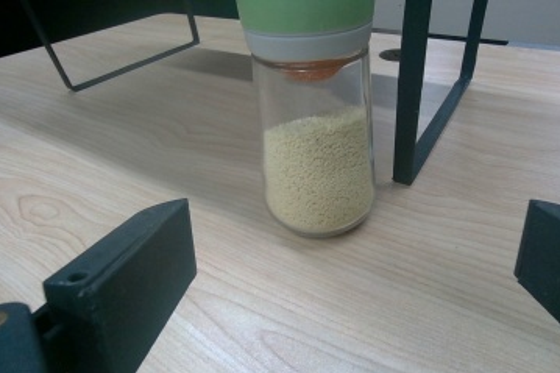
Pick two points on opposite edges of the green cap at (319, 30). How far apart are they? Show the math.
True size ≈ 4.9 cm
Edge pixels: (245, 30), (370, 30)
Size in pixels = 370 − 245 = 125 px
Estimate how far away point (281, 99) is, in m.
0.147
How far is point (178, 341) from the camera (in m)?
0.149
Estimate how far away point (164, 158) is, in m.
0.265
